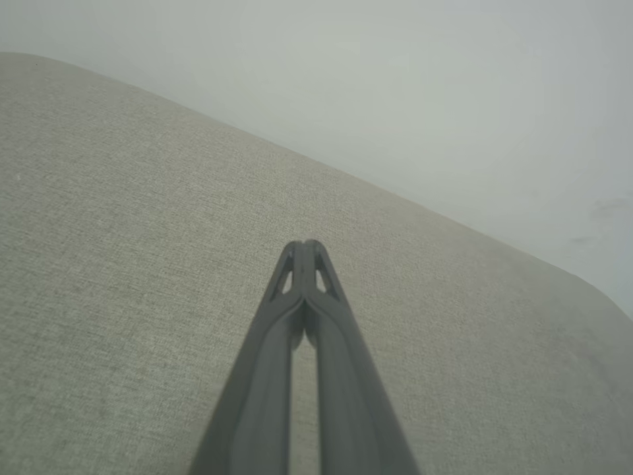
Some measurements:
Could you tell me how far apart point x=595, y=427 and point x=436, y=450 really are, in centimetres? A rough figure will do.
Best guess: 20 cm.
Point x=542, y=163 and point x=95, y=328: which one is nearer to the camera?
That would be point x=95, y=328.
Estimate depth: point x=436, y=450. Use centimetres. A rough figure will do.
Estimated at 21 cm.
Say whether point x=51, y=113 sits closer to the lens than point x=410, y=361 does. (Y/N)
N.
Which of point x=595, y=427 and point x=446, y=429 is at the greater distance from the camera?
point x=595, y=427
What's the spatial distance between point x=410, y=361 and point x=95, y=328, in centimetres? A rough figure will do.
~21 cm
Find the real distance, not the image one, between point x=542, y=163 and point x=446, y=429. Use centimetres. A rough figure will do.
About 63 cm, straight-line.
